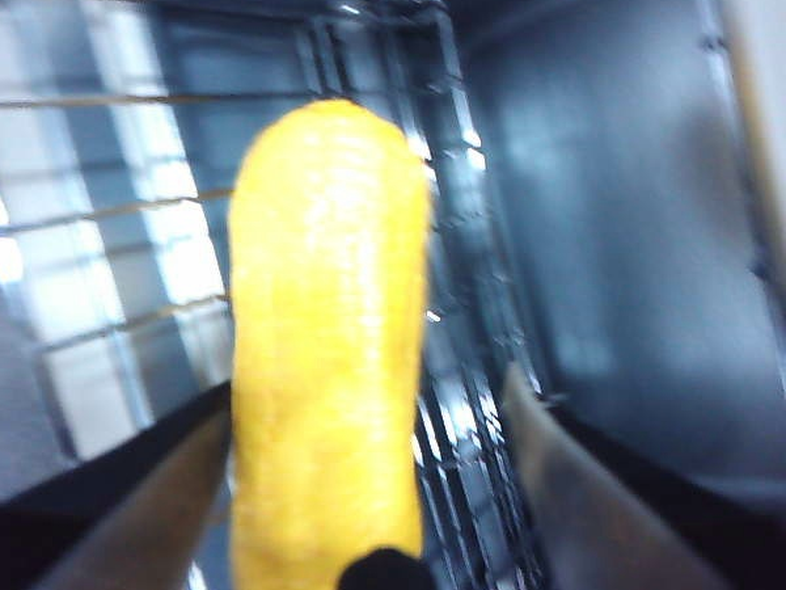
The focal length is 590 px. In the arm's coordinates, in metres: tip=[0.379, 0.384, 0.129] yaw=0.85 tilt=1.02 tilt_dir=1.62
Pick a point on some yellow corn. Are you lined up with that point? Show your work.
Yellow corn: pixel (329, 338)
Going straight down, the gripper lands at: (382, 424)
Gap right in the picture ~ -0.020 m
Gap up in the picture ~ 0.014 m
Picture right, in the arm's axes = (cos(yaw), sin(yaw)) = (cos(0.85), sin(0.85)) = (0.660, 0.751)
Picture up, in the arm's axes = (-sin(yaw), cos(yaw)) = (-0.751, 0.660)
Move = gap right * picture right + gap up * picture up = -0.020 * (0.660, 0.751) + 0.014 * (-0.751, 0.660) = (-0.024, -0.006) m
Goal = tip + move = (0.379, 0.384) + (-0.024, -0.006) = (0.355, 0.378) m
Distance to move = sqrt((-0.024)**2 + (-0.006)**2) = 0.025 m
Lined up (within 0.02 m)? 0.025 >= 0.02, so no
